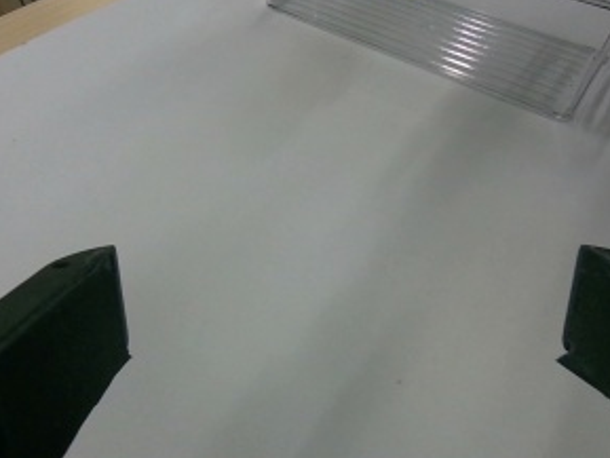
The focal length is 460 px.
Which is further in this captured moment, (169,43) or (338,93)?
(169,43)

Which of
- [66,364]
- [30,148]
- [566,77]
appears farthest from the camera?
[566,77]

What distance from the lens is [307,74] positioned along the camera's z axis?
12.91 inches

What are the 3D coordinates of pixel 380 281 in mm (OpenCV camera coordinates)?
(38, 26, 227)

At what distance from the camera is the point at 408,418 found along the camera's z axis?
188mm

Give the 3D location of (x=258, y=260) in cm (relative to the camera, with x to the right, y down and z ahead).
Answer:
(-2.4, 1.6, 23.4)

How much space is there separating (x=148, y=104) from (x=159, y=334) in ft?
0.552

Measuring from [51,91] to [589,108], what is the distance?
36.8 centimetres

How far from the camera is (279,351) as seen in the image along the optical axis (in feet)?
0.672

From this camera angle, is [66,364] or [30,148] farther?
[30,148]

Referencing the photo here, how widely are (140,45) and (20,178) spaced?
14.4 centimetres

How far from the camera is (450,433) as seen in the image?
7.26 inches

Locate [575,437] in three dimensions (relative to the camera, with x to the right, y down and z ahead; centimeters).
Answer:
(11.0, 8.5, 18.4)

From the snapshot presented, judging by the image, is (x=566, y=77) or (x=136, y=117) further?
(x=566, y=77)

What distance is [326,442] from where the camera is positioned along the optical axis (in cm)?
18.2

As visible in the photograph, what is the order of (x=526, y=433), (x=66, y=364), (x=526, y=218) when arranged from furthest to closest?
(x=526, y=218) → (x=526, y=433) → (x=66, y=364)

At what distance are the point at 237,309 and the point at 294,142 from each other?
11.8cm

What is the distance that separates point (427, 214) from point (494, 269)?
0.046 m

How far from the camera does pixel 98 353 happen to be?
0.080m

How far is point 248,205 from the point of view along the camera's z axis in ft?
0.837

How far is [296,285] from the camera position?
0.225 m

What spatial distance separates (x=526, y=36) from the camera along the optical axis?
0.358 metres

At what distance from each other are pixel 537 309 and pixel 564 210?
0.071m
